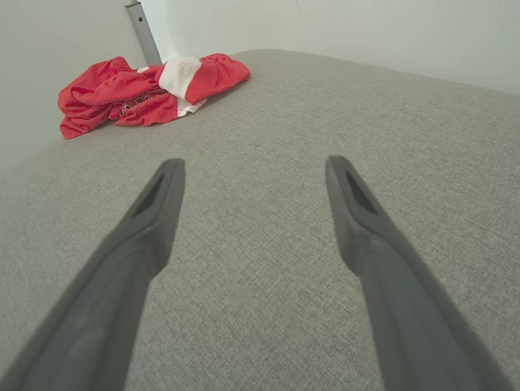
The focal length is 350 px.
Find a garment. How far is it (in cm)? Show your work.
Location: (147, 96)
Endpoints: (58, 103), (248, 71)
Apparent size = √((248 − 58)² + (103 − 71)²) = 193 px
Real size ≈ 23.7 cm
Distance from the camera = focal length × real size / apparent size = 350 × 23.7 / 193 = 43.0 cm
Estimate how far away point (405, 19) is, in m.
0.530
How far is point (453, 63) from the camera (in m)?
0.510
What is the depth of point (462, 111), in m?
0.291
